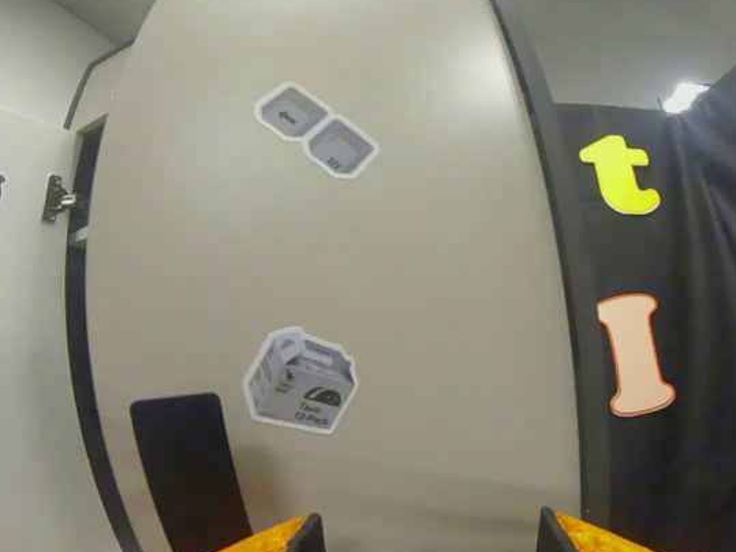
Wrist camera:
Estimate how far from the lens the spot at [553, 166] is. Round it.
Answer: I'd estimate 25 centimeters.
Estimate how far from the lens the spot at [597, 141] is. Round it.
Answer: I'd estimate 105 centimeters.
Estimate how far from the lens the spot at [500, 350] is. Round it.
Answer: I'd estimate 23 centimeters.
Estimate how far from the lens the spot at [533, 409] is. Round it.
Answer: I'd estimate 23 centimeters.
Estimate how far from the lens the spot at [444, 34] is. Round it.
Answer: I'd estimate 29 centimeters.
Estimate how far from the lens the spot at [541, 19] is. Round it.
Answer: I'd estimate 129 centimeters.
